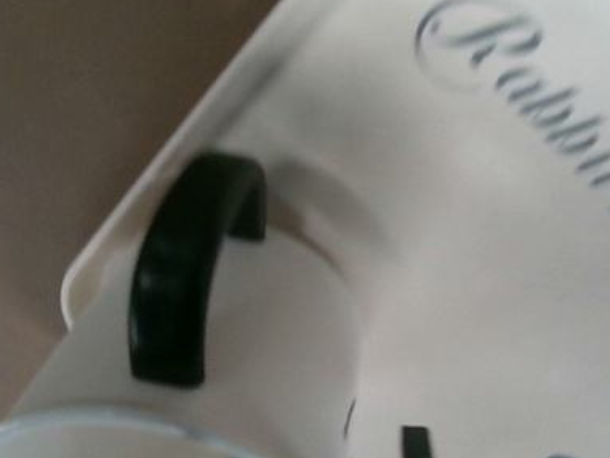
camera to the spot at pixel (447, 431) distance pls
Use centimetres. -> The camera is 23.9 centimetres from the spot at pixel (447, 431).
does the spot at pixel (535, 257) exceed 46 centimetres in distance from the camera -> no
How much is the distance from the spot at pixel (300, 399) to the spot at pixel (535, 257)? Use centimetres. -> Estimated: 10.0 centimetres.
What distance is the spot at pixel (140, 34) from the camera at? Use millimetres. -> 178 millimetres from the camera.
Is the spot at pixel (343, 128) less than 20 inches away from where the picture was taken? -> yes
